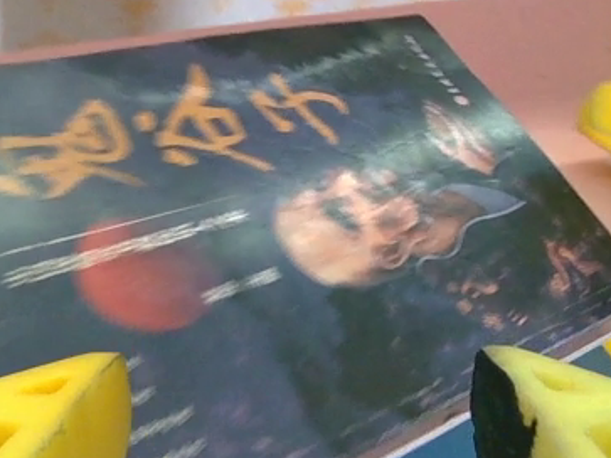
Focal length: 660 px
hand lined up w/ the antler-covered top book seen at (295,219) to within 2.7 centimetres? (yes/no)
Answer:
no
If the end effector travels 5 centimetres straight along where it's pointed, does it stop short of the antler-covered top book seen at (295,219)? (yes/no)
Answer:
yes
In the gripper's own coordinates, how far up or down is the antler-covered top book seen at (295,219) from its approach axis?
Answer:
down 3.9 centimetres
